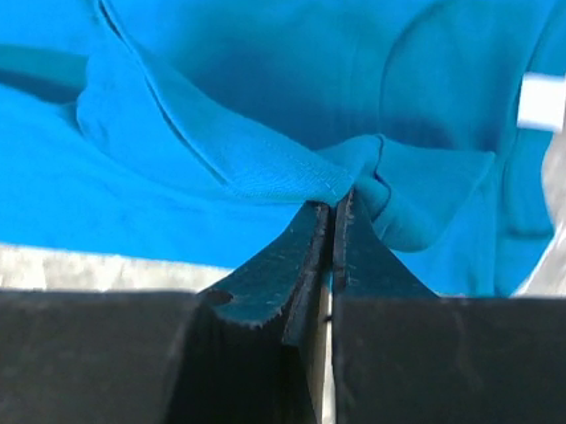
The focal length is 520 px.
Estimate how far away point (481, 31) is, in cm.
27.9
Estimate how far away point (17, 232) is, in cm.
27.4
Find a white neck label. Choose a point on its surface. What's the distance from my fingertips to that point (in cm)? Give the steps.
Where the fingertips would meet: at (335, 201), depth: about 14.9 cm
White neck label: at (541, 104), depth: about 28.2 cm
Forward = object depth - fingertip depth = 28.2 - 14.9 = 13.3 cm
Right of the fingertips: about 10.7 cm
Down from the fingertips: about -3.6 cm
Distance = sqrt(forward^2 + right^2 + down^2) = sqrt(13.3^2 + 10.7^2 + (-3.6)^2) = 17.4 cm
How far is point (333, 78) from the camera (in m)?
0.273
